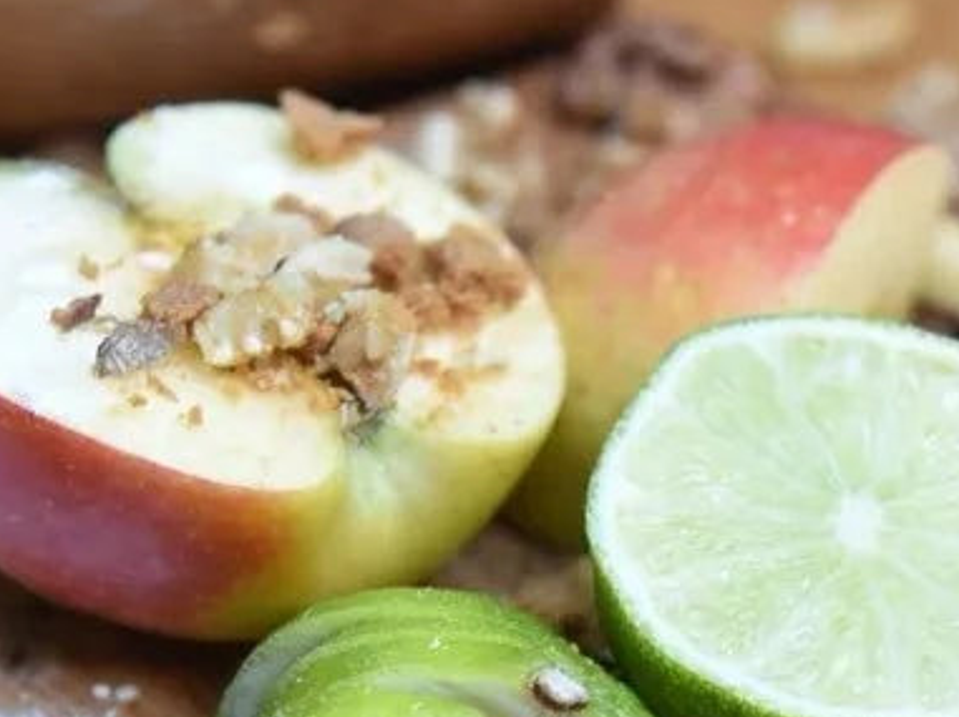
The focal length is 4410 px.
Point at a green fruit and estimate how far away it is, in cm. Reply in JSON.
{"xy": [849, 549], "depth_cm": 40.9}
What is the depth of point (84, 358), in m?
0.418
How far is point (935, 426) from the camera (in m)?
0.418
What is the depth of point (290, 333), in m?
0.421
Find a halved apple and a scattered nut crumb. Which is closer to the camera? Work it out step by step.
Halved apple: at (174, 423), depth ~ 41.5 cm
Scattered nut crumb: at (841, 31), depth ~ 58.9 cm
Depths: 41.5 < 58.9
Closer: halved apple
